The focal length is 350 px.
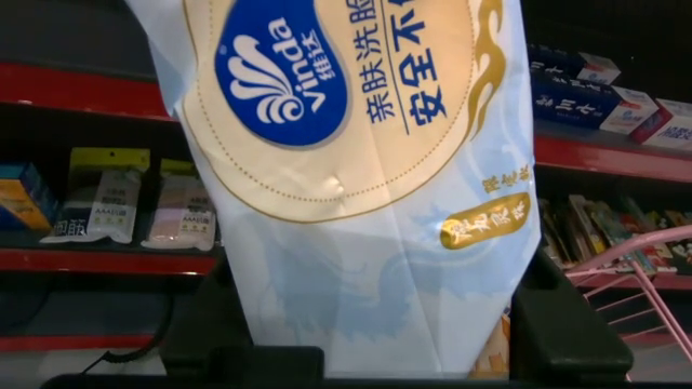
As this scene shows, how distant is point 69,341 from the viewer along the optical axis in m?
0.941

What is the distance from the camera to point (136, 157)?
779 mm

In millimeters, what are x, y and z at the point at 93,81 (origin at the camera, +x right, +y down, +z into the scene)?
(-263, -123, 370)

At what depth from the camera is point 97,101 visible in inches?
14.77

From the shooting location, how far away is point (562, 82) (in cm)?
48.4

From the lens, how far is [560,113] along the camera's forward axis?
50.7 centimetres

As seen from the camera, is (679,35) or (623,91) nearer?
(623,91)

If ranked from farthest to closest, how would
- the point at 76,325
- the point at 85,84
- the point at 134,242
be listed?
the point at 76,325, the point at 134,242, the point at 85,84

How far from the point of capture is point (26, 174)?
591 mm

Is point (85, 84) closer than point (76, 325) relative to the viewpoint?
Yes

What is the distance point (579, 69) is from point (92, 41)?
2.209ft

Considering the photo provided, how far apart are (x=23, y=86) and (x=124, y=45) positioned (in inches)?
4.24

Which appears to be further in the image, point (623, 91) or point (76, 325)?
point (76, 325)

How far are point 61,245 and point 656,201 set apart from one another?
1664mm

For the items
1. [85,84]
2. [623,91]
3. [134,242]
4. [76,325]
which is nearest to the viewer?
[85,84]

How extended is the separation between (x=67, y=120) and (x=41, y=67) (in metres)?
0.443

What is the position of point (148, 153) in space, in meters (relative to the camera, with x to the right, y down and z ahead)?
(-0.435, -0.099, 0.791)

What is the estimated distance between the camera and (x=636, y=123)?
522mm

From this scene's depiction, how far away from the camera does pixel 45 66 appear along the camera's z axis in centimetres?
36.3

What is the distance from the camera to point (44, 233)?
26.10 inches

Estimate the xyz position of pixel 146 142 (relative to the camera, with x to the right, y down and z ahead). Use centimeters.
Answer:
(-43.8, -12.5, 78.7)

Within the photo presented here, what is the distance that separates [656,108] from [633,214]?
0.775 metres

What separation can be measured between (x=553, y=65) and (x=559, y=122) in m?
0.103
